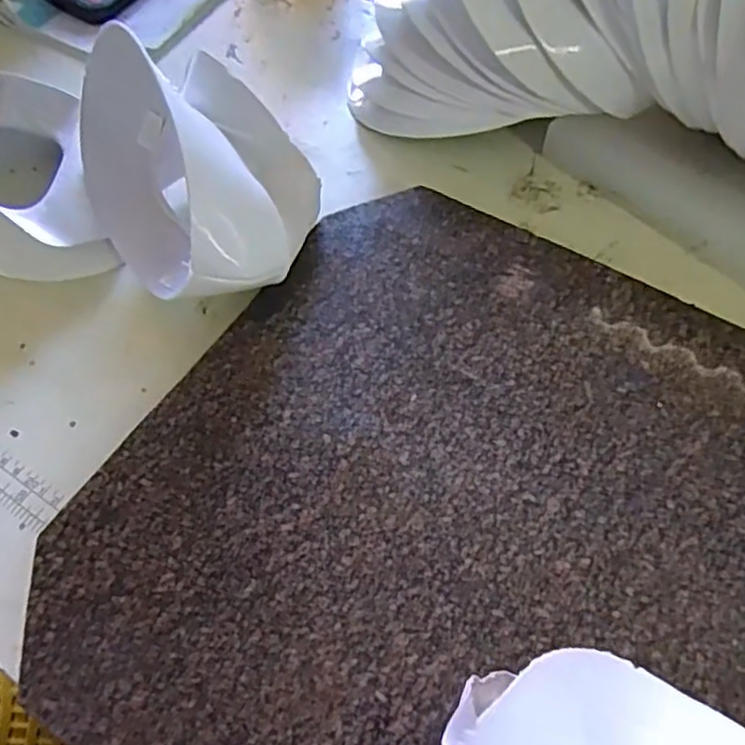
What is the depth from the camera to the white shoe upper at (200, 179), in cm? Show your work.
Edges: (198, 52), (198, 298)
Real span across the line of sight ≈ 13.7 cm
Apparent span = 298 - 52 = 246 px
Focal length ≈ 650 px
Distance = focal length × real span / apparent span = 650 × 13.7 / 246 = 36.2 cm
